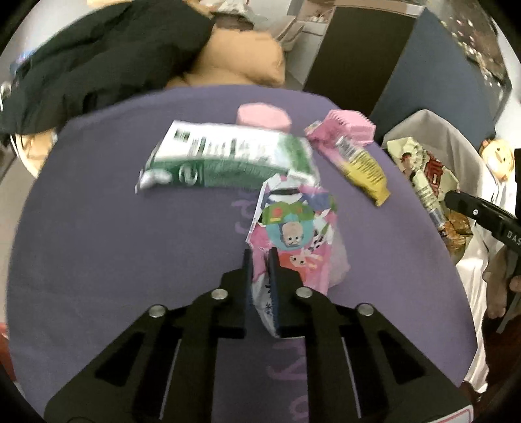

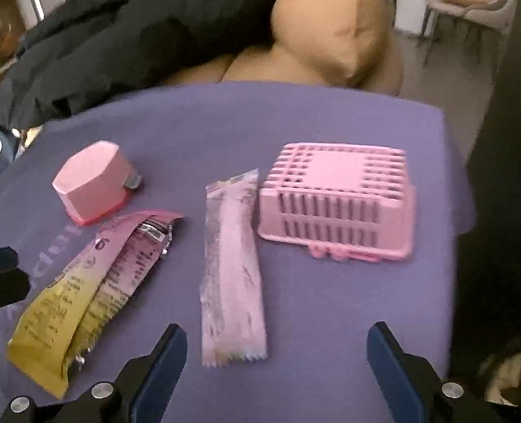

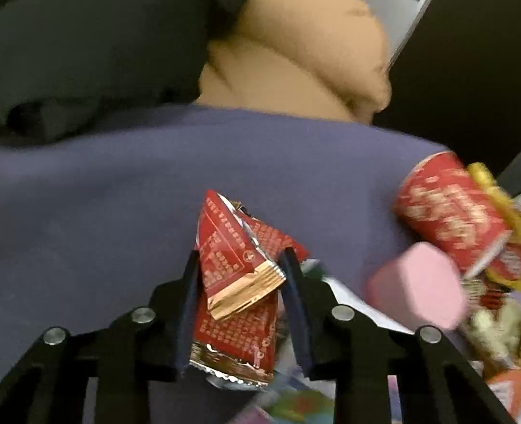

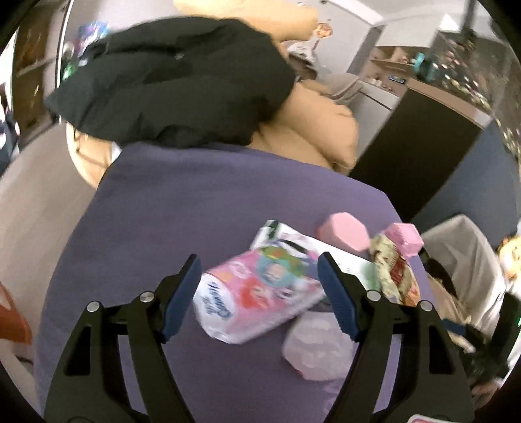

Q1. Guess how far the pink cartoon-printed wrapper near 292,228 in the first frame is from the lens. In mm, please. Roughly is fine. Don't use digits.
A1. one hundred thirty millimetres

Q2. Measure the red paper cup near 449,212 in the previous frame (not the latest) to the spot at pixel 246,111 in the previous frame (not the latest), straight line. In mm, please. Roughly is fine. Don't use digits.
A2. one hundred eighty-one millimetres

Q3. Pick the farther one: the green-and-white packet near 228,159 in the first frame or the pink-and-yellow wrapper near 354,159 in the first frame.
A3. the pink-and-yellow wrapper

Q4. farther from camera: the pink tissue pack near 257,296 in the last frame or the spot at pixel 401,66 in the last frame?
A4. the spot at pixel 401,66 in the last frame

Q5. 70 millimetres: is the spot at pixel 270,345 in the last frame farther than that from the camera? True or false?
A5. true

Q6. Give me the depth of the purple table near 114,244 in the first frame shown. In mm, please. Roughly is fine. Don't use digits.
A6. one hundred twenty-one millimetres

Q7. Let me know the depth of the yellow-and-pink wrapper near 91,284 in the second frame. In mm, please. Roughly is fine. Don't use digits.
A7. one hundred forty-two millimetres

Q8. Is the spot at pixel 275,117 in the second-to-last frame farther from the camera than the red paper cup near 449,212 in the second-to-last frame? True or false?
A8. true

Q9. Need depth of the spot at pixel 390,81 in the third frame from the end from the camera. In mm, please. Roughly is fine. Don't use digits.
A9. three hundred eighty-one millimetres

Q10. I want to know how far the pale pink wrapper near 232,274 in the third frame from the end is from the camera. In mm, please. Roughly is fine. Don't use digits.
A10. one hundred forty-two millimetres

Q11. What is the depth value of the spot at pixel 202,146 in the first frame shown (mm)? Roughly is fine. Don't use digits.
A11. one hundred sixty-six millimetres

